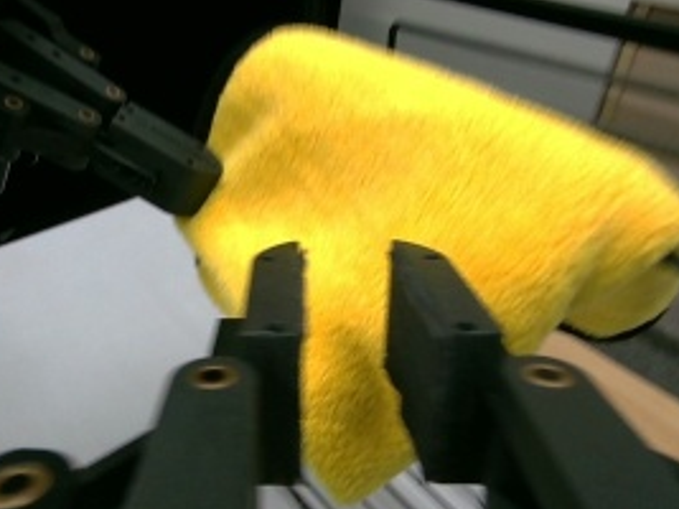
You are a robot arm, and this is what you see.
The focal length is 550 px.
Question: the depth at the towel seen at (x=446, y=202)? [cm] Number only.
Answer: 14.8

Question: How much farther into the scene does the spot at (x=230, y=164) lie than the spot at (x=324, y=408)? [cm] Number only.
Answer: 6.5

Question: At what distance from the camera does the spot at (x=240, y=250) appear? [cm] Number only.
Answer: 17.8

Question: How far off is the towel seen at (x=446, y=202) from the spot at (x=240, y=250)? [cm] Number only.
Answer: 6.8

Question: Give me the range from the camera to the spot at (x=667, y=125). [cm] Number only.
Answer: 128.7

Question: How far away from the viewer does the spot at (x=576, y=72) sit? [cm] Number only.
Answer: 134.8

